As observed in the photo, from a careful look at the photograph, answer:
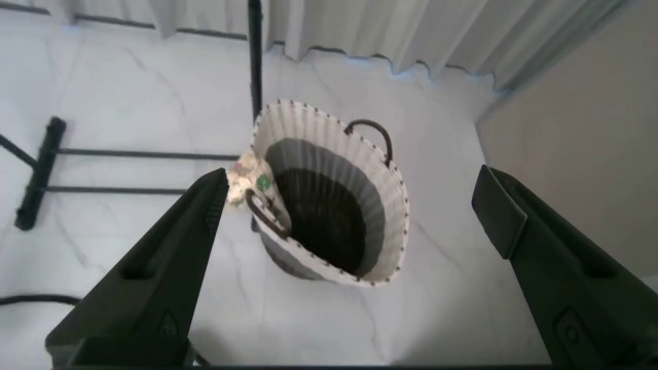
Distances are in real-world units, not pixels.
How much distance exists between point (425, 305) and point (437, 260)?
0.174m

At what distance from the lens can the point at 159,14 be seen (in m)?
1.324

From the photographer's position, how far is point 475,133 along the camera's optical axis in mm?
1544

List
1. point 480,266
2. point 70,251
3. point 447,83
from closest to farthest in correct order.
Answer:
1. point 70,251
2. point 480,266
3. point 447,83

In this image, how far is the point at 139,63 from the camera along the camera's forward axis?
1352 mm

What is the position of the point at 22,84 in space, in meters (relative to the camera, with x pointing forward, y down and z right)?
(1.225, -0.379, -1.120)

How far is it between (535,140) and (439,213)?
44.6 cm

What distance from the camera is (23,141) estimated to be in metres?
1.146

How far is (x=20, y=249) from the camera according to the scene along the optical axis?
1.016 m

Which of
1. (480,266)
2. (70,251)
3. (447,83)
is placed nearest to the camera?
(70,251)

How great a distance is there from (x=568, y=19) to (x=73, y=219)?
1.937 meters

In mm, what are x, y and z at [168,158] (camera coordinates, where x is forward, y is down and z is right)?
(1216, -103, -573)

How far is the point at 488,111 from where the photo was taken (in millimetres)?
1600

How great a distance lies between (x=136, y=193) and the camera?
3.754 ft

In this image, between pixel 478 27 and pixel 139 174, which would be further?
pixel 478 27

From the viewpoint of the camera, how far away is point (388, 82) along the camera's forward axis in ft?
5.116

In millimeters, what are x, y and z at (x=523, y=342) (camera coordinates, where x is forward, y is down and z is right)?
(1170, 550, 701)

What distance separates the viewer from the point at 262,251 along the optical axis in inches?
45.10

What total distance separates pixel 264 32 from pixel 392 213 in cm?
97.2

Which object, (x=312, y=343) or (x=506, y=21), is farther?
(x=506, y=21)

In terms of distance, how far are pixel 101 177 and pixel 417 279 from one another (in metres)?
1.163

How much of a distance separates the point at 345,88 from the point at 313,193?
578 millimetres
